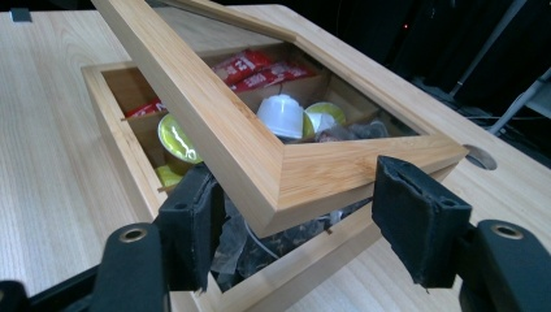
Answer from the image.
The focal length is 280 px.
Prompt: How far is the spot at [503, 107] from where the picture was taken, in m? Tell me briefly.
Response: Relative to the camera, the spot at [503, 107] sits at a depth of 1.822 m.

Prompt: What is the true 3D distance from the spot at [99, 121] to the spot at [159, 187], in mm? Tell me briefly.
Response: The spot at [159, 187] lies at a distance from the spot at [99, 121] of about 134 mm.

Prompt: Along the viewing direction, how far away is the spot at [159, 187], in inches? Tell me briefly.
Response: Relative to the camera, the spot at [159, 187] sits at a depth of 6.3 in.

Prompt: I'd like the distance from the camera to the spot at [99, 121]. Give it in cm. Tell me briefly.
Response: The estimated depth of the spot at [99, 121] from the camera is 24.7 cm.

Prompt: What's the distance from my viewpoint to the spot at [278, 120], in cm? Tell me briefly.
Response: The z-distance from the camera to the spot at [278, 120] is 24.0 cm.

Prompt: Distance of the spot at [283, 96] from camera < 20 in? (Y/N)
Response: Y.

